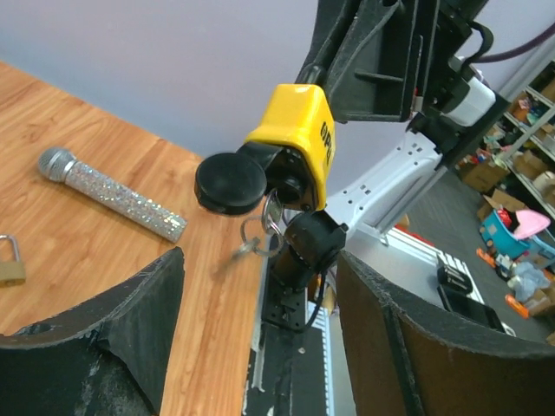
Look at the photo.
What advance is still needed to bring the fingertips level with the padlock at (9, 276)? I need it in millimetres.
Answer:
123 mm
